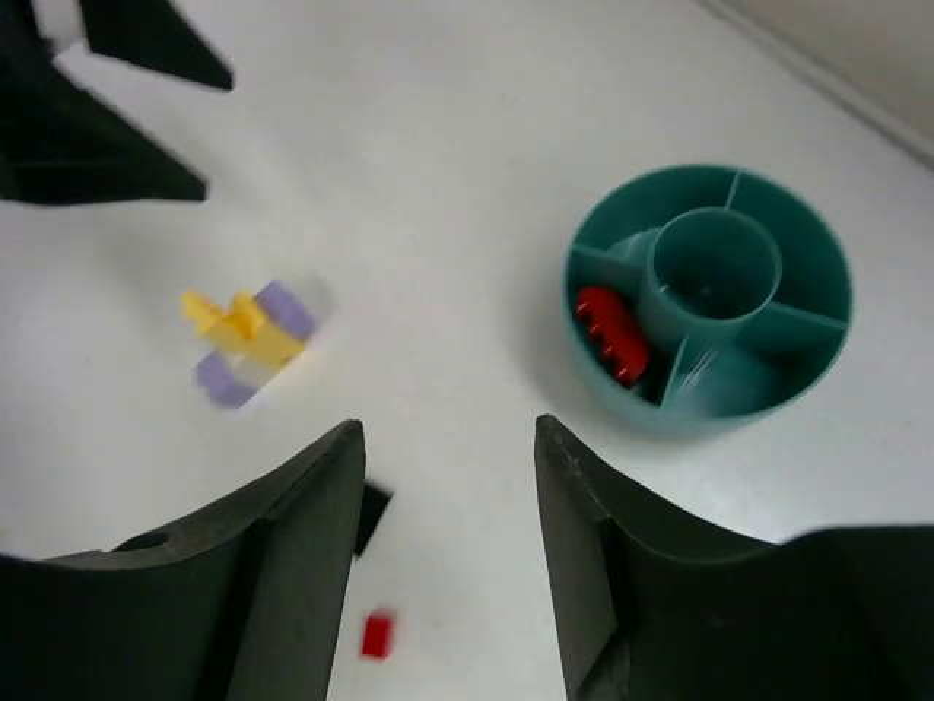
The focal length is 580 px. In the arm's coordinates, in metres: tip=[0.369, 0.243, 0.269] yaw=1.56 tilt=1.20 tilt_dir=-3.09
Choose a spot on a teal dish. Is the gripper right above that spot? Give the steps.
Teal dish: at (731, 273)
Going straight down, the gripper lands at: (519, 499)
Gap right in the picture ≈ 0.129 m
Gap up in the picture ≈ 0.115 m
Picture right, in the arm's axes = (cos(yaw), sin(yaw)) = (cos(1.56), sin(1.56)) = (0.011, 1.000)
Picture up, in the arm's axes = (-sin(yaw), cos(yaw)) = (-1.000, 0.011)
Move = gap right × picture right + gap up × picture up = 0.129 × (0.011, 1.000) + 0.115 × (-1.000, 0.011) = (-0.114, 0.130) m
Goal = tip + move = (0.369, 0.243) + (-0.114, 0.130) = (0.255, 0.373) m
Distance to move = √((-0.114)² + 0.130²) = 0.173 m
Lined up (within 0.02 m)? 0.173 ≥ 0.02, so no
